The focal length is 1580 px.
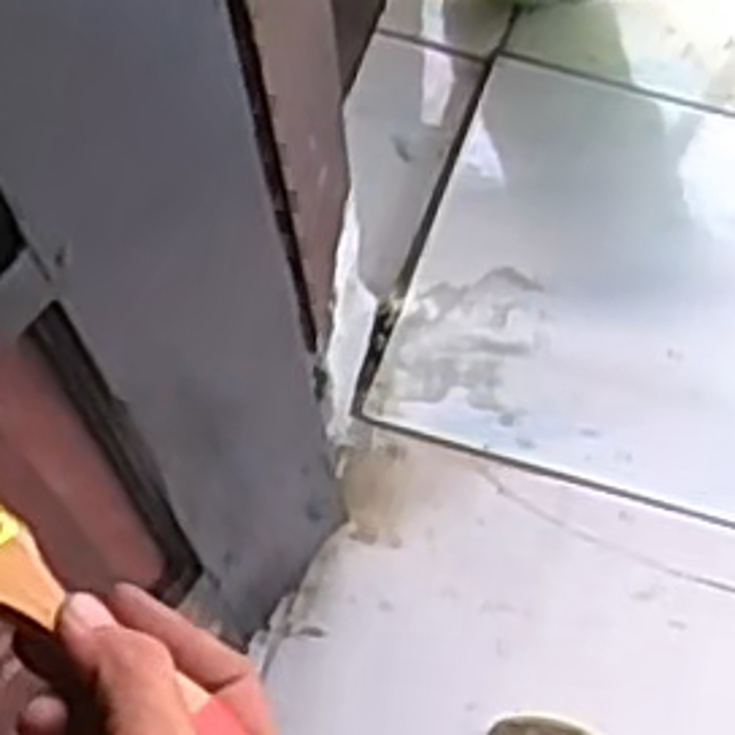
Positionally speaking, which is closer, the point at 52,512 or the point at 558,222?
the point at 52,512

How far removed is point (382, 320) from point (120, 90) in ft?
1.908

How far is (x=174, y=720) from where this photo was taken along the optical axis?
40.1cm

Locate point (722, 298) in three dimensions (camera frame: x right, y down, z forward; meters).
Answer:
(0.247, -0.048, 1.096)

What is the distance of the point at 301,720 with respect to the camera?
97.0cm

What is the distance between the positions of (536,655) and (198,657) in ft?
1.845

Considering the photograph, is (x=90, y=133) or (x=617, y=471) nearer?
(x=90, y=133)

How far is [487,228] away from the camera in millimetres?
1126

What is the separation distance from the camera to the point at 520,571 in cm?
98.7

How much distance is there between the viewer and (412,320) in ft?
3.572

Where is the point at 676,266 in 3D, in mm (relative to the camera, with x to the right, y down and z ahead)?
(218, -72, 1114)

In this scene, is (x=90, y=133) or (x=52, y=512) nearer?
(x=90, y=133)

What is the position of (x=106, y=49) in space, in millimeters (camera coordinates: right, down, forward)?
(-79, -96, 504)

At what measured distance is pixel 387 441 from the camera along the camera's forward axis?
3.433ft

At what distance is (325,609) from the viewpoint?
996 millimetres

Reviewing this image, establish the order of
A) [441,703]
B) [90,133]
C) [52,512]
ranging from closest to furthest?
[90,133] < [52,512] < [441,703]

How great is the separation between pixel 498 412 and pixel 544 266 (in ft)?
0.401

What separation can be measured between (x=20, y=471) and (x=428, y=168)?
0.597m

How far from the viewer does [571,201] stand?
114.6 cm

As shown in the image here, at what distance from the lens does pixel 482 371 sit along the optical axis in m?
1.067

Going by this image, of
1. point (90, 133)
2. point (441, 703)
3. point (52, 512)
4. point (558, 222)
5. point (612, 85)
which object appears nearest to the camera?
point (90, 133)

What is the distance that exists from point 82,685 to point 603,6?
0.974 m

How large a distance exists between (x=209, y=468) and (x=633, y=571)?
0.327 metres
